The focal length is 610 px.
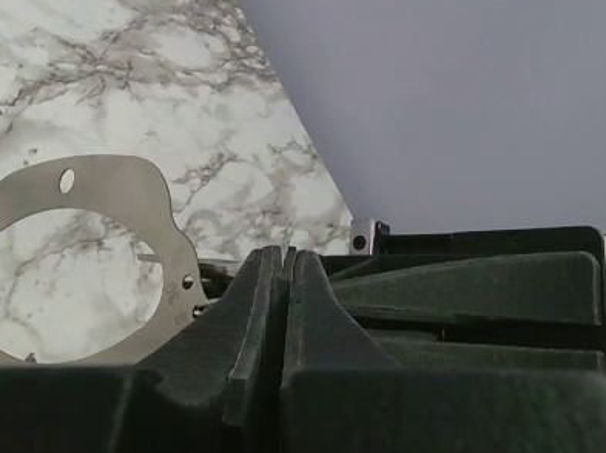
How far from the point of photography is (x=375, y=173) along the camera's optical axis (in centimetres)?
78.0

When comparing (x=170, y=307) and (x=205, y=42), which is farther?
(x=205, y=42)

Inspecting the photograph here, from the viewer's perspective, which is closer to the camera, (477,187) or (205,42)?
(205,42)

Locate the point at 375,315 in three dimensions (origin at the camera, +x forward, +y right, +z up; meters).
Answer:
(0.177, 0.021, -0.026)

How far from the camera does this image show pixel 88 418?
34mm

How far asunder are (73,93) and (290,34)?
34.0 centimetres

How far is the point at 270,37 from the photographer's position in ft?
2.535

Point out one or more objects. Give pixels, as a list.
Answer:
- keyring (70, 188)

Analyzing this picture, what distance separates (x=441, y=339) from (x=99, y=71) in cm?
44.9

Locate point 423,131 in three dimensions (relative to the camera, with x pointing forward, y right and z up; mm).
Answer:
(732, 147, 116)

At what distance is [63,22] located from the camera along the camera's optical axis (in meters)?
0.519

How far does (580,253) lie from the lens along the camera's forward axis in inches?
7.08

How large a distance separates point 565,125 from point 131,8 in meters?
0.478

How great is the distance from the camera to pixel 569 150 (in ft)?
2.185

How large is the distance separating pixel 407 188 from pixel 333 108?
0.459 feet

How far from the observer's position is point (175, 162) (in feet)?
1.857

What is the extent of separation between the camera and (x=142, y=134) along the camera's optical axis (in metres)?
0.547

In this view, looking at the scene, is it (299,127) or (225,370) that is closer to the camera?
(225,370)
